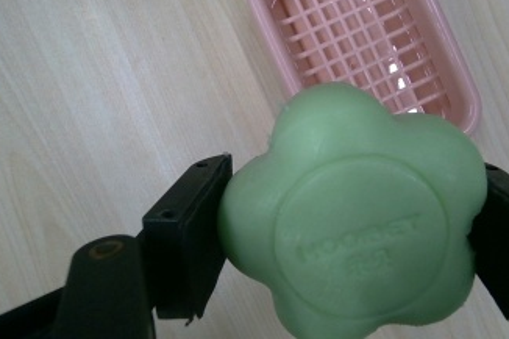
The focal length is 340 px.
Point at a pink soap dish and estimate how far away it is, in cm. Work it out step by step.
Position in the image: (350, 17)
Endpoints: (270, 48), (458, 48)
Size in pixels = 458 − 270 = 188 px
Actual size ≈ 9.1 cm
Depth = focal length × actual size ÷ size in pixels = 340 × 9.1 ÷ 188 = 16.5 cm
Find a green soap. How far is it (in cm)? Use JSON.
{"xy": [350, 208], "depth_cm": 6.7}
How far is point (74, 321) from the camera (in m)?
0.047
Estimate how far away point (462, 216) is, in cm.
7.2
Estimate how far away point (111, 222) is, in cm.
19.1
